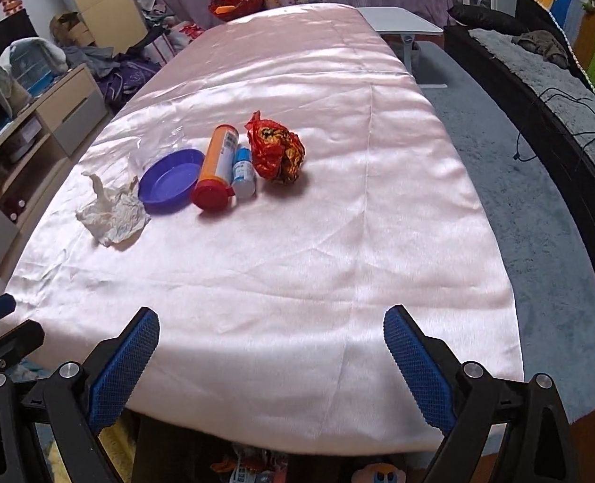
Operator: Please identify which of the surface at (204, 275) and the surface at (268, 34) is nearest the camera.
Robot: The surface at (204, 275), by the look of it.
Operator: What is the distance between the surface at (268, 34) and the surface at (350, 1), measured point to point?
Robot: The distance is about 69.0 inches.
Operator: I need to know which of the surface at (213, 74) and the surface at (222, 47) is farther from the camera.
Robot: The surface at (222, 47) sits farther back.
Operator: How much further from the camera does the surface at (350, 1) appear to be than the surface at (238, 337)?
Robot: About 57.1 inches further away.
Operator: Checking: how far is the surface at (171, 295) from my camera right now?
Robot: Looks like 7.7 inches.
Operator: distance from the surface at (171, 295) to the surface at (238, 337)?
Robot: It comes to 2.6 inches.
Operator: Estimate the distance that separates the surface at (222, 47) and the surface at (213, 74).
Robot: The distance is about 8.5 inches.
